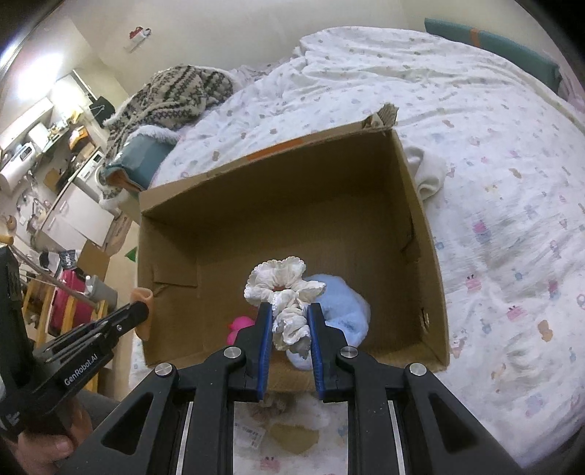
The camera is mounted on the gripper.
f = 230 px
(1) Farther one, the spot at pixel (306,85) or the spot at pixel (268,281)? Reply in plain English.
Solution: Checking the spot at pixel (306,85) against the spot at pixel (268,281), the farther from the camera turns out to be the spot at pixel (306,85).
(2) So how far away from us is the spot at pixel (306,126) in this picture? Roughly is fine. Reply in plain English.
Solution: The distance between the camera and the spot at pixel (306,126) comes out to 469mm.
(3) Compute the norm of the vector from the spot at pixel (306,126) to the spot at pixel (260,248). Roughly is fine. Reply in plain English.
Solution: The straight-line distance between the spot at pixel (306,126) and the spot at pixel (260,248) is 356mm.
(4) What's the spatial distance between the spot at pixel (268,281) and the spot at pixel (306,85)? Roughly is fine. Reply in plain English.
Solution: The actual distance between the spot at pixel (268,281) and the spot at pixel (306,85) is close to 790mm.
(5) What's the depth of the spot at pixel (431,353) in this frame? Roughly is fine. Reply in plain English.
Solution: The distance between the lens and the spot at pixel (431,353) is 136mm.
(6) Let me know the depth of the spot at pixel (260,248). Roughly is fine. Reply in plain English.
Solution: The distance between the lens and the spot at pixel (260,248) is 277mm.
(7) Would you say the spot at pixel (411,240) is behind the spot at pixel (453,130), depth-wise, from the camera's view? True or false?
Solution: False.
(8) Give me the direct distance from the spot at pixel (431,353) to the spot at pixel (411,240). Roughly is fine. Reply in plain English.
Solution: The segment joining the spot at pixel (431,353) and the spot at pixel (411,240) has a length of 97mm.
